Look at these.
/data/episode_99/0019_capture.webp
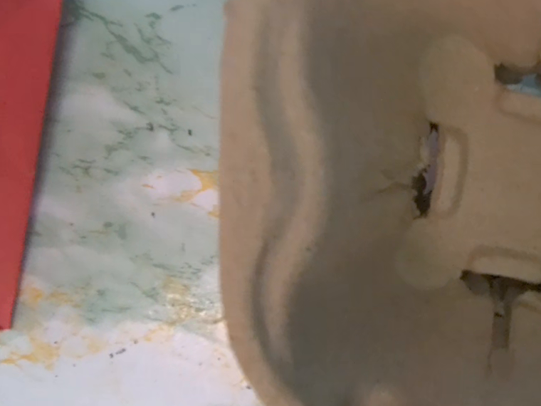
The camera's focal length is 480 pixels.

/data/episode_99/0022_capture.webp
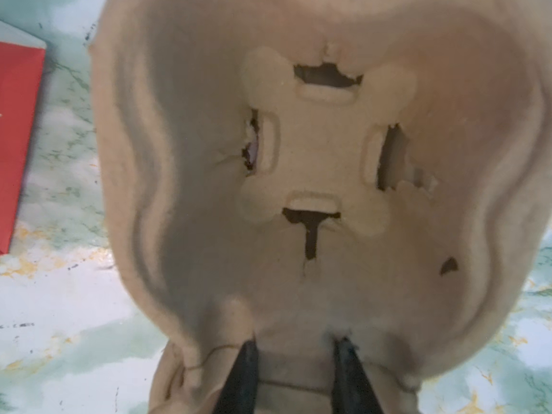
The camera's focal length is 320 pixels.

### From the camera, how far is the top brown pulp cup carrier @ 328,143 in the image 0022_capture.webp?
11.8 centimeters

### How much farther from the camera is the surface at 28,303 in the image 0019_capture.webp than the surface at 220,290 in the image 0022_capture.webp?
9.8 centimeters

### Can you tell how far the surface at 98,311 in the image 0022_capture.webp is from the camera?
18.9 centimeters

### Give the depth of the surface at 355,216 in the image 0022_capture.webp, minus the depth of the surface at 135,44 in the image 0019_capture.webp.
-4.6 centimeters

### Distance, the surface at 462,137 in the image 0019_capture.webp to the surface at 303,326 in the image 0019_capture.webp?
5.8 centimeters

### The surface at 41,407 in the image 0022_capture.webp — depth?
20.2 centimeters

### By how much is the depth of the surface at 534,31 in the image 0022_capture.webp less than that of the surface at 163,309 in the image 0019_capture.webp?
12.1 centimeters

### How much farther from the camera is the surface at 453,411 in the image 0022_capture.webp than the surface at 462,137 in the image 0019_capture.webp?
9.0 centimeters

